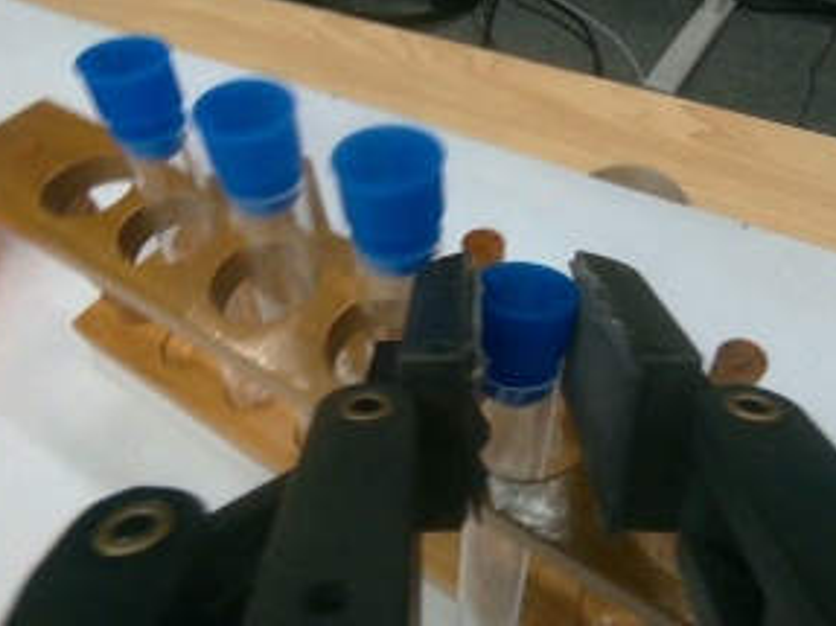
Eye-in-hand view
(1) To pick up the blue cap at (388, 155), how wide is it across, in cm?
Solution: 1.2 centimetres
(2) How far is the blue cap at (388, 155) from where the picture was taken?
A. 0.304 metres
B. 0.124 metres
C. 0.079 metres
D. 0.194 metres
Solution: C. 0.079 metres
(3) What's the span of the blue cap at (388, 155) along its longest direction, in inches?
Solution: 0.7 inches
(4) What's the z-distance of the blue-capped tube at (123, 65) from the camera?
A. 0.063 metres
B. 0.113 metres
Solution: B. 0.113 metres
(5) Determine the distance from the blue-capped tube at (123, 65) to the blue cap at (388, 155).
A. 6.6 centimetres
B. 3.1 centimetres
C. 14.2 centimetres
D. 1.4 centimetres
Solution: A. 6.6 centimetres
